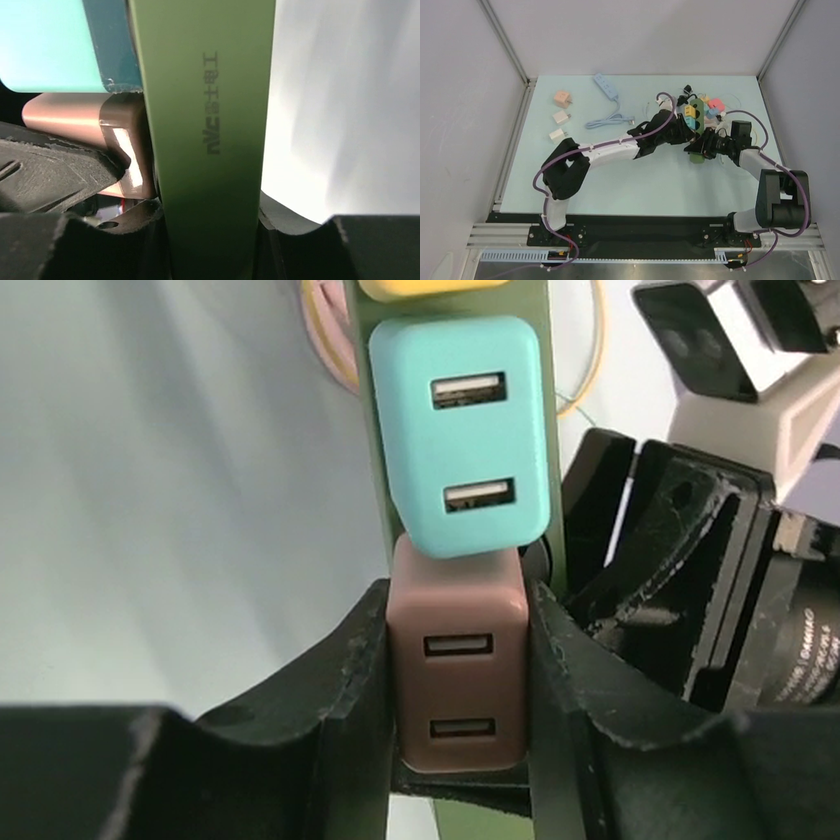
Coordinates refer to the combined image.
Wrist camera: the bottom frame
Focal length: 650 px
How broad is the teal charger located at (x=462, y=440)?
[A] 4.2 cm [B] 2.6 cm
B
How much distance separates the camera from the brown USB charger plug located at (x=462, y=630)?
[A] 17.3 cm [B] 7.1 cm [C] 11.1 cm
C
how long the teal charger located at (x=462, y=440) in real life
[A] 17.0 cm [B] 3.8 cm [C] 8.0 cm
B
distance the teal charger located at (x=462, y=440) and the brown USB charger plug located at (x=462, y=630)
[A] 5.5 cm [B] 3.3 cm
B
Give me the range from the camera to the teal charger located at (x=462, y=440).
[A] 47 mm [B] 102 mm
B
